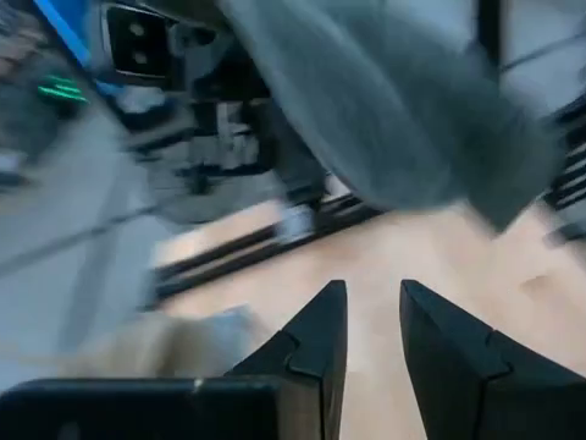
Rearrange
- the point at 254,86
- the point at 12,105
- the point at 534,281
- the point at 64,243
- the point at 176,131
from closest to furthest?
1. the point at 254,86
2. the point at 534,281
3. the point at 176,131
4. the point at 64,243
5. the point at 12,105

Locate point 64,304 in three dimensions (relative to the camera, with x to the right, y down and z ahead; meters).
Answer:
(-1.230, 0.461, 2.258)

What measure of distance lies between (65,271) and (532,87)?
9.615ft

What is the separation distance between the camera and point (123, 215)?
105.90 inches

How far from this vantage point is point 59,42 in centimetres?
85.7

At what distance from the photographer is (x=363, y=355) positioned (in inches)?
22.89

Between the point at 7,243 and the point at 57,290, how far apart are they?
942mm

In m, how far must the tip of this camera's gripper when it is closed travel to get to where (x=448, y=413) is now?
0.042

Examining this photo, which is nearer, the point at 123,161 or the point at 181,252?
the point at 181,252

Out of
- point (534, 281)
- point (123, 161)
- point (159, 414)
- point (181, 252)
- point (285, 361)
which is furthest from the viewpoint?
point (123, 161)

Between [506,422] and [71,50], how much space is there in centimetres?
102.1

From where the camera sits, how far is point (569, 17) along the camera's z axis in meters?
2.475

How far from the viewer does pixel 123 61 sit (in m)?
0.277

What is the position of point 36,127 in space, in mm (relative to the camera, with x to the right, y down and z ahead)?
(-2448, -883, 4042)

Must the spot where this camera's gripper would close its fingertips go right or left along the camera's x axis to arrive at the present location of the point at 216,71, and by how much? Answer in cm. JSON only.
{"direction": "left", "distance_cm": 7.0}

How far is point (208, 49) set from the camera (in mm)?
263

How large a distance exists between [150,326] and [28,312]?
2.306 m

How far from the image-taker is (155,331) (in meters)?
0.461

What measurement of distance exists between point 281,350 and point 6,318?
2.837 metres

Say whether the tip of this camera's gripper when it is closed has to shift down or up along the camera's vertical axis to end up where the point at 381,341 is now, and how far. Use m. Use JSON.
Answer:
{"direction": "down", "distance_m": 0.164}

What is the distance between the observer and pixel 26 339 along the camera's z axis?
2.165 m

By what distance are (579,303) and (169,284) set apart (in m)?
0.720

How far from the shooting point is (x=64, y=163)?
12.094 feet

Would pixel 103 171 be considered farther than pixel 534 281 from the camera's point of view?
Yes

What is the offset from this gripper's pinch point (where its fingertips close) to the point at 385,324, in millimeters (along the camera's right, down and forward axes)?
(123, 142, 495)

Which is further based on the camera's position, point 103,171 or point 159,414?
point 103,171

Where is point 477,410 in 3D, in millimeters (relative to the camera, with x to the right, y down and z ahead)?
(28, 29, 57)
